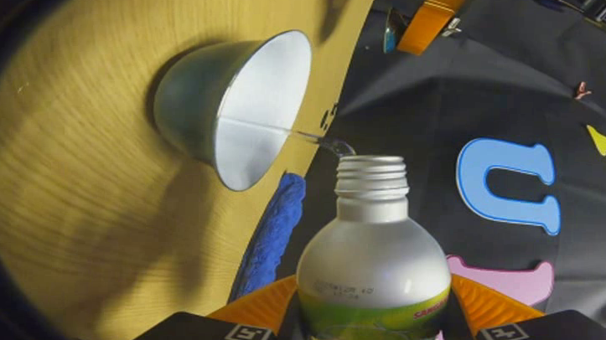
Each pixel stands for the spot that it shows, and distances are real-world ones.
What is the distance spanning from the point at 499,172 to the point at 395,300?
22.67 inches

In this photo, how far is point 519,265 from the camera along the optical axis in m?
0.341

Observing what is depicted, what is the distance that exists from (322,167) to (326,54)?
307mm

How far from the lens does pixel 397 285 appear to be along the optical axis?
2.99 inches

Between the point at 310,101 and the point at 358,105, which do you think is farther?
the point at 358,105

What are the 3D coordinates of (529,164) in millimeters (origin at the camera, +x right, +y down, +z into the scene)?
(557, -30, 446)

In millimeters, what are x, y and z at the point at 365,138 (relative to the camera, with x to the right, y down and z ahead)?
(149, -87, 600)

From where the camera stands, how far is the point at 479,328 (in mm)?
55

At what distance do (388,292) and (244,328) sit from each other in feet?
0.186

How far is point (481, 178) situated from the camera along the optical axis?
46.6 centimetres

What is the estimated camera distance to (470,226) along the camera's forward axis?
1.387ft

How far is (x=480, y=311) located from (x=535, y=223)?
0.545 metres

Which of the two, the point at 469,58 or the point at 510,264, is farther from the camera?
the point at 469,58

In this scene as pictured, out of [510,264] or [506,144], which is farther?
[506,144]

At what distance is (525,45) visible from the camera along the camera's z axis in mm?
432

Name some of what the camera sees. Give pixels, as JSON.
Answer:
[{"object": "water bottle", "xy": [373, 277]}]

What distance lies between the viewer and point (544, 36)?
379 mm

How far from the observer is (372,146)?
0.581 metres
